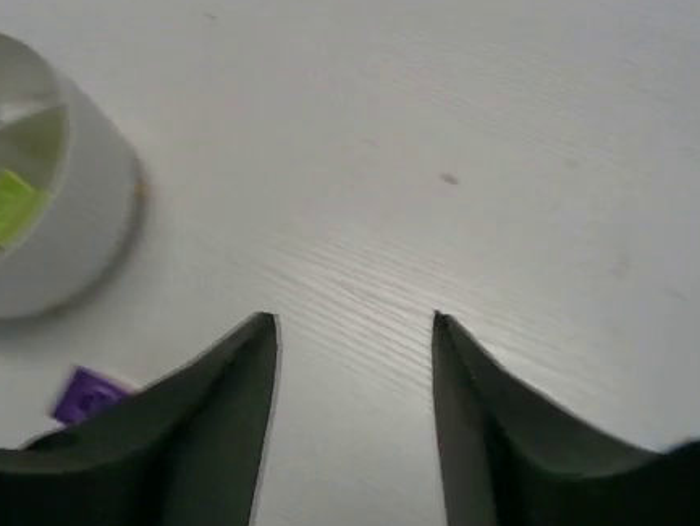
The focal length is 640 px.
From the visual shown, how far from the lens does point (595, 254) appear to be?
359mm

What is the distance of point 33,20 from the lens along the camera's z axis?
46.0cm

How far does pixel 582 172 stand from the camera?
37.3 cm

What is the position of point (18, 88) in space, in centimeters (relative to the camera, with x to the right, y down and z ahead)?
(-19.2, -10.1, 37.2)

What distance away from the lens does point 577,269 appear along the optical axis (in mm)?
358

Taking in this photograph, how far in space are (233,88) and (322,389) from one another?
0.206 meters

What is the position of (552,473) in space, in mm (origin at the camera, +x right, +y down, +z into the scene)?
(19, 20, 59)

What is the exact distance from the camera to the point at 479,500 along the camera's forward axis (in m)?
0.088

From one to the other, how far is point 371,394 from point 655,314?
0.543ft

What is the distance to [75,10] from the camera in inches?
18.01

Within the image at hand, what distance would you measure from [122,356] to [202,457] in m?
0.312

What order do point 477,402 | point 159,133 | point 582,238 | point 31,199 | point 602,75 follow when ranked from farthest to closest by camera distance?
point 159,133
point 602,75
point 582,238
point 31,199
point 477,402

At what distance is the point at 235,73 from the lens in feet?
1.394

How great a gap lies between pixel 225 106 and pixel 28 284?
0.531ft

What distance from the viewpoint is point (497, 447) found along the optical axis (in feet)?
0.252

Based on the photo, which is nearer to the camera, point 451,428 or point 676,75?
point 451,428

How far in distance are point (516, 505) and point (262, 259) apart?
0.331m

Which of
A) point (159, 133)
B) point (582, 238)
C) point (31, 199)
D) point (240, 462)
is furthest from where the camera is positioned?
point (159, 133)

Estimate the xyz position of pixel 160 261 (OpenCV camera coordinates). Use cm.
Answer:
(-11.6, -0.1, 39.6)

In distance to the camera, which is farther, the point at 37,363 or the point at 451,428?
the point at 37,363

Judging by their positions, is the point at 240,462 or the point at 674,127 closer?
the point at 240,462

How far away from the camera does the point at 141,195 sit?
0.411 metres

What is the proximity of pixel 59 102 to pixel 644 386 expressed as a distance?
0.350 metres
